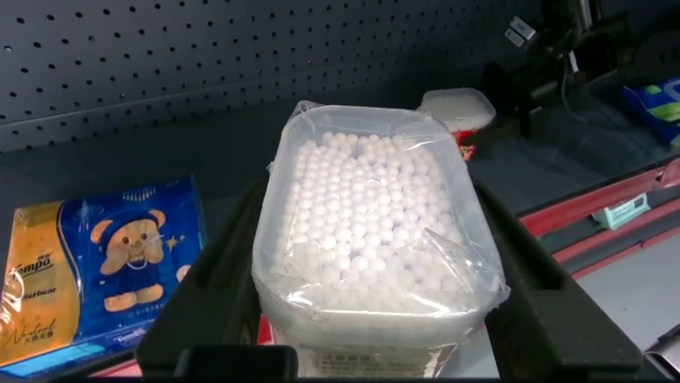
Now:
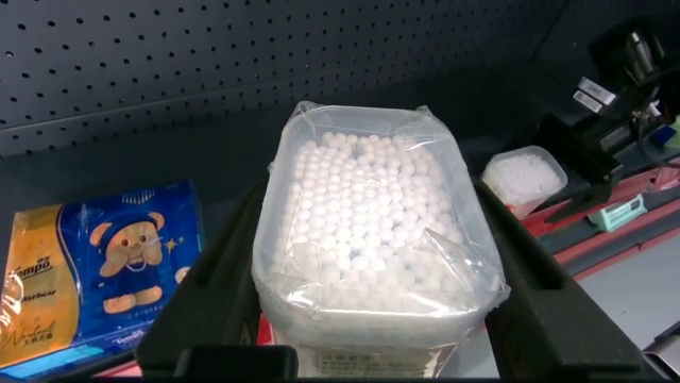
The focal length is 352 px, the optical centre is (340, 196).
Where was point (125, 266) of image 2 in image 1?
[126, 264]
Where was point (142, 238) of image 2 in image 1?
[143, 236]
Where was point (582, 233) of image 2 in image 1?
[585, 231]
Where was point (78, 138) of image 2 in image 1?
[78, 134]
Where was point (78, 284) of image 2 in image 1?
[78, 282]
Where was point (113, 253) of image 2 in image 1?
[113, 251]
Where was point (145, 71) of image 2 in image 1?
[145, 66]
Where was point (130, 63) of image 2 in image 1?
[130, 58]
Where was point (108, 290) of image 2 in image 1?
[109, 288]
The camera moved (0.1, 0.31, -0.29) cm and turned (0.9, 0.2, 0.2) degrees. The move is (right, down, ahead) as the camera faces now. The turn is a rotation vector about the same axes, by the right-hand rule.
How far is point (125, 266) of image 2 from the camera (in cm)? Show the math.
In image 1: (126, 264)
Lens distortion: small
Without the rotation = (126, 264) rotated by (-0.9, -0.2, -0.2) degrees = (124, 271)
Disparity in y = 271 - 266 = 5 px, too small to triangulate
Depth by eye ≈ 30.8 cm
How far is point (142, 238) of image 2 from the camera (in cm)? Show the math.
In image 1: (143, 236)
Lens distortion: small
Without the rotation = (143, 236) rotated by (-0.9, -0.2, -0.2) degrees = (141, 242)
Disparity in y = 242 - 238 = 4 px, too small to triangulate
Depth by eye ≈ 32.5 cm
